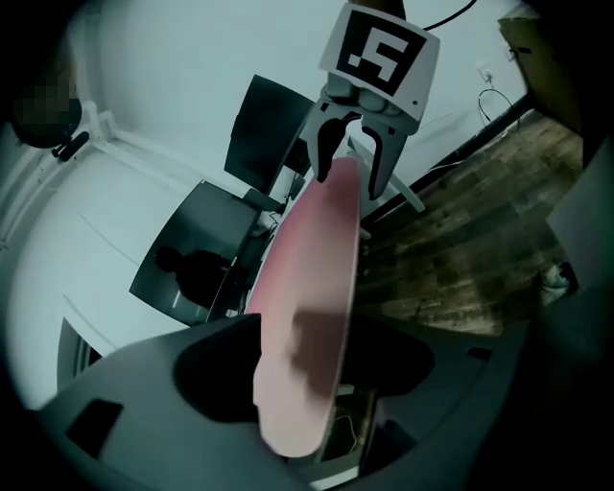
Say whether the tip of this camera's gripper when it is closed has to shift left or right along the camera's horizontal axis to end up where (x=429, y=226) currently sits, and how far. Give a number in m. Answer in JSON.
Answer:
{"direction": "right", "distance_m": 0.711}

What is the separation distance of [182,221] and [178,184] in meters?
0.411

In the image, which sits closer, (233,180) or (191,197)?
(191,197)

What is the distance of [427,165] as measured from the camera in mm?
698

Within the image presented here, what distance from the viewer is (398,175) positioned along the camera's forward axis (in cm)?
81.8

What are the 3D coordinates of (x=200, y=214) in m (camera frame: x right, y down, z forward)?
(-0.482, -0.139, 0.550)

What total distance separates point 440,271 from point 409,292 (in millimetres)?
204

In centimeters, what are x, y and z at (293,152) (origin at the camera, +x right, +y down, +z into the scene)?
(-7.7, -47.7, 66.8)

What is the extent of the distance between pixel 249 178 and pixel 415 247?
3.440ft

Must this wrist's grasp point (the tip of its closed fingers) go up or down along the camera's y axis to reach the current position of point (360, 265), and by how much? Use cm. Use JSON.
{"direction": "down", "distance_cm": 11.0}

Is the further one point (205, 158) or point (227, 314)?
point (205, 158)

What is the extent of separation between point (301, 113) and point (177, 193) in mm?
859

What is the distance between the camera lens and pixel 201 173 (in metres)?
0.801

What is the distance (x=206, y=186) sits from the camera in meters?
0.602

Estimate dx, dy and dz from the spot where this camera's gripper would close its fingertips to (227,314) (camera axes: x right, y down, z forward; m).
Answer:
(-0.363, 0.252, 0.447)

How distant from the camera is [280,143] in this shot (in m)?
0.573

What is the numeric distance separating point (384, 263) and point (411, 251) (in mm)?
206

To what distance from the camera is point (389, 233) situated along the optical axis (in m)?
0.982

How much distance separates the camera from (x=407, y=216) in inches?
34.96

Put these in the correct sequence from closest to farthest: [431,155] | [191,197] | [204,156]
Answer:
[191,197] < [431,155] < [204,156]

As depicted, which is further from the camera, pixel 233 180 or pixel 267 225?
pixel 233 180

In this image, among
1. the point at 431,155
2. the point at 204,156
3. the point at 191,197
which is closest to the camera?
the point at 191,197

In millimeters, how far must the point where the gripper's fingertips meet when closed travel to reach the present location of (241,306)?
624

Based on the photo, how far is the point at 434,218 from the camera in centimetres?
69.1

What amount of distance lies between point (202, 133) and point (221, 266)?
3.188ft

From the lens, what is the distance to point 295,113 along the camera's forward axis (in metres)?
0.473

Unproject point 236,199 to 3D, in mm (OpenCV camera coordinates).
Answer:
(-355, -226, 658)
